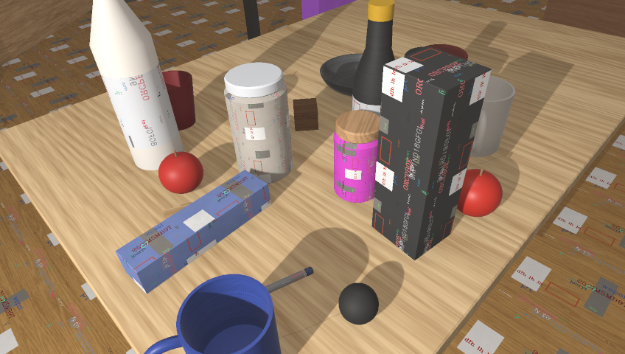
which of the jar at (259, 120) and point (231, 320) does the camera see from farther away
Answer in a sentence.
The jar at (259, 120) is farther.
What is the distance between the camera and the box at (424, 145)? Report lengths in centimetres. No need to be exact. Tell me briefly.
Estimated at 38 cm.
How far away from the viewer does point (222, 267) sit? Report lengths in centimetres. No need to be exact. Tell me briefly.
Roughly 48 cm from the viewpoint.
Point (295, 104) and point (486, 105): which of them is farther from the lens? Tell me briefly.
Farther: point (295, 104)
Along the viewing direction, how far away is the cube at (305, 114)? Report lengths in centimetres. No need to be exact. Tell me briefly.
67 cm.
